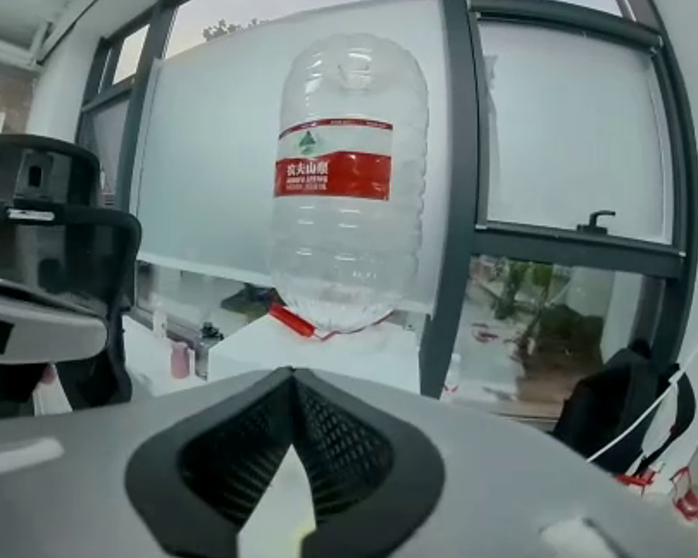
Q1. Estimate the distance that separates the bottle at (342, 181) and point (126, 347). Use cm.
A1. 132.0

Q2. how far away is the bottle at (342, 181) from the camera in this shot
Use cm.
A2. 29.7

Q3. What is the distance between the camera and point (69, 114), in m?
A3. 1.014

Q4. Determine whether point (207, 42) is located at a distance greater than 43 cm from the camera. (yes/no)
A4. yes

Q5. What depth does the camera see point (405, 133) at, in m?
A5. 0.312

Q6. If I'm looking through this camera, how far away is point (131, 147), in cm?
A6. 102.4

